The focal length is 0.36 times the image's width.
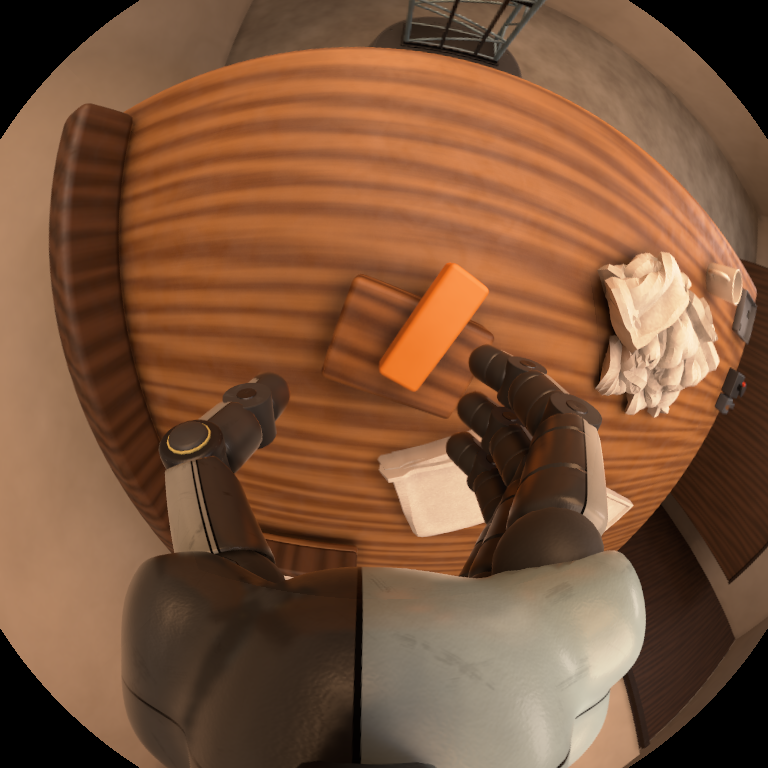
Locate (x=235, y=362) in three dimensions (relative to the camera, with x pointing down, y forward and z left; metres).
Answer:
(-0.032, 0.368, 0.221)

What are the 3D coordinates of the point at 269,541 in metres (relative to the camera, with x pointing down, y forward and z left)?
(0.358, 0.516, 0.260)

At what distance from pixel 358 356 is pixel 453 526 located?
1.374ft

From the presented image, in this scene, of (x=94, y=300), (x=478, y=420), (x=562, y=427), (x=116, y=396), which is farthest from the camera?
(x=116, y=396)

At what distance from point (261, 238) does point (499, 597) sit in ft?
1.241

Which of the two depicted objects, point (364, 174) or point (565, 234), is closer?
point (364, 174)

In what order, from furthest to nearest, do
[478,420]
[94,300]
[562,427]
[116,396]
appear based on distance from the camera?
[116,396] → [94,300] → [478,420] → [562,427]

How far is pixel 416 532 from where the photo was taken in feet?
1.678

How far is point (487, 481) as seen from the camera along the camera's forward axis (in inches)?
5.32

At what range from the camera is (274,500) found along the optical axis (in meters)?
0.513

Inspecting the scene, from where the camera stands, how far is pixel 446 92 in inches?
7.75

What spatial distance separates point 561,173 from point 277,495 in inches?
29.19

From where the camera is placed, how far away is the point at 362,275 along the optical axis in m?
0.291

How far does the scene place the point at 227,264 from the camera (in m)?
0.301

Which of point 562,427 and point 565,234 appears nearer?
point 562,427

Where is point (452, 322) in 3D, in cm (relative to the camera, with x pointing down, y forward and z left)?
(-6.2, 26.5, -6.9)

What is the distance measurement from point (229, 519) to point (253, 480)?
500 millimetres

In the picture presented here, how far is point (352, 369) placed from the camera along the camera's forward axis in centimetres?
32.1

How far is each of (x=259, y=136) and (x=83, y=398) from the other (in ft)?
1.535

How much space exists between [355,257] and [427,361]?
0.154 meters

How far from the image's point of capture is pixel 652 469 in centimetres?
53.5

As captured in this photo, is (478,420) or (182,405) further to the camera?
(182,405)

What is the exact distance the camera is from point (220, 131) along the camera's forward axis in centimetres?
20.8
